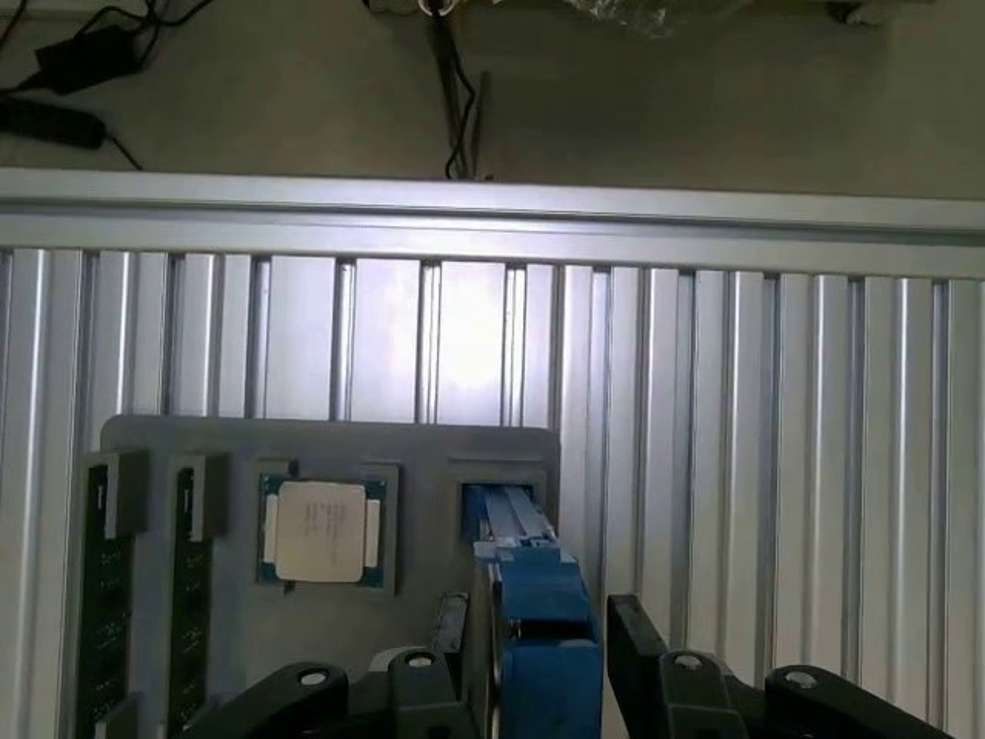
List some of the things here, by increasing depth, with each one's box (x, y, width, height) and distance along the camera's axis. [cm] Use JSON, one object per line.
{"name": "green RAM module", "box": [75, 465, 59, 274], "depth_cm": 25.1}
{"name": "green RAM module", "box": [166, 468, 46, 269], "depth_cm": 25.3}
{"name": "gray plastic tray", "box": [102, 416, 458, 321], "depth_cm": 26.8}
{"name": "black power adapter", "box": [31, 25, 109, 69], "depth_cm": 110.3}

